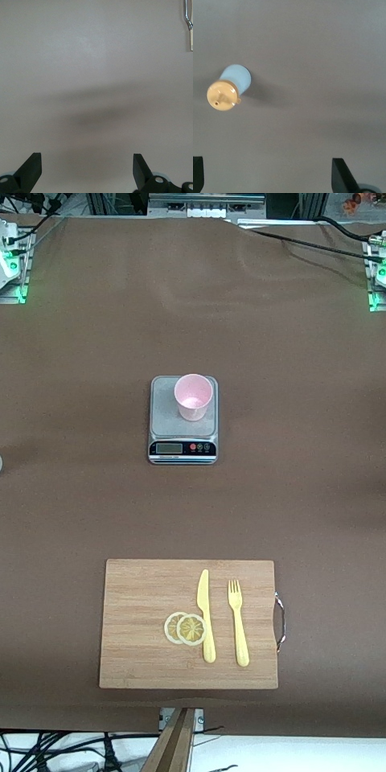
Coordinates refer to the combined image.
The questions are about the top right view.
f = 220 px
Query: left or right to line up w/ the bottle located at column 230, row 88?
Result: left
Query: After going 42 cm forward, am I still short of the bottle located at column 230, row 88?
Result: no
